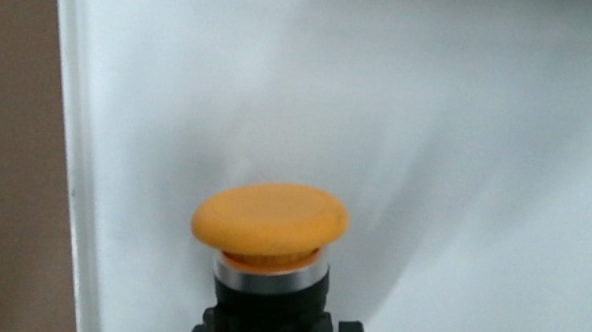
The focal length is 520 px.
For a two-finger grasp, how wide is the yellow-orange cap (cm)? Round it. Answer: 4
